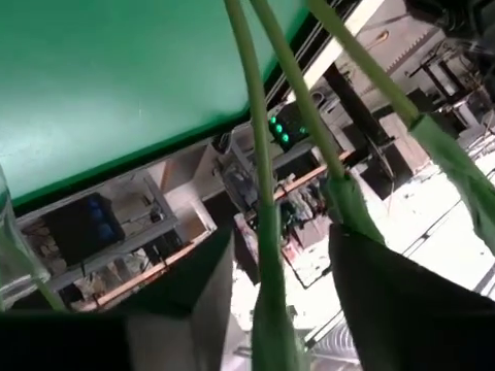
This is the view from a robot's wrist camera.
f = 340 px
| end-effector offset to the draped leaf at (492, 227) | Right by 6.9 cm / up by 0.5 cm / back by 0.1 cm. |
